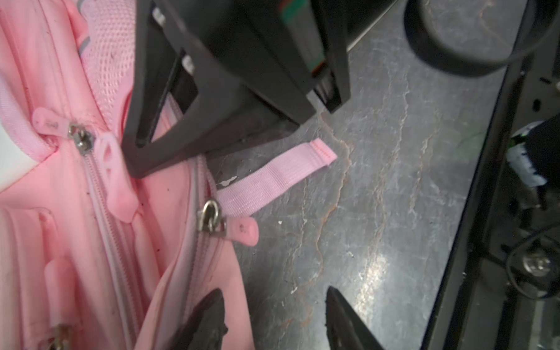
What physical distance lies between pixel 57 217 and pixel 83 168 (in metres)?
0.031

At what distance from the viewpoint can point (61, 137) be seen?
0.115 metres

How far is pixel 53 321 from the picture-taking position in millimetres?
90

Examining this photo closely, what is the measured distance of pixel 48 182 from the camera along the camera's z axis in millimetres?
119

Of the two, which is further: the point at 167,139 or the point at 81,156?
the point at 81,156

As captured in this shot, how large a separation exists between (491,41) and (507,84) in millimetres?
61

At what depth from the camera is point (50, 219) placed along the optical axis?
11.2 cm

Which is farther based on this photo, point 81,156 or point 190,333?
point 81,156

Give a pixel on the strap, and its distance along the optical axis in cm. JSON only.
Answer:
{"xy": [271, 179], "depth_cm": 18.5}

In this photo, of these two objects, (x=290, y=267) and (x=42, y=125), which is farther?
(x=290, y=267)

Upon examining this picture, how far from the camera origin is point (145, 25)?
74 millimetres

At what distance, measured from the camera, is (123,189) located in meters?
0.097

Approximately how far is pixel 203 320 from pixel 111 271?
0.057m

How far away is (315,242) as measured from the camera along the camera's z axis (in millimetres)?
171

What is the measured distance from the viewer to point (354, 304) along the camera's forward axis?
0.156 metres

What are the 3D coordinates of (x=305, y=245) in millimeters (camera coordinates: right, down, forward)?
(20, 54, 171)

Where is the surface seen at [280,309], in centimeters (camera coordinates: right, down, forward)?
(0.0, 9.4, 15.4)

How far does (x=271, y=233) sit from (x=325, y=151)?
8.6 centimetres
